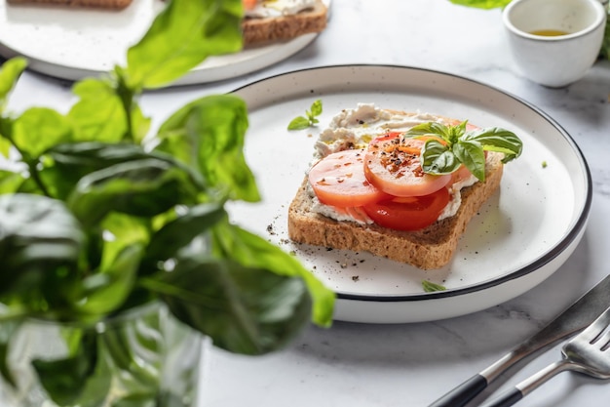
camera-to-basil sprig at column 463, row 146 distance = 71.0 centimeters.
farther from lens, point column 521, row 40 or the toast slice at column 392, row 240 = Point column 521, row 40.
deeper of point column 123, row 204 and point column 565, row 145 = Point column 565, row 145.
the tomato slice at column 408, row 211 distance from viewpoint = 70.4 centimeters.
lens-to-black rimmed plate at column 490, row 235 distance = 72.3 centimeters.
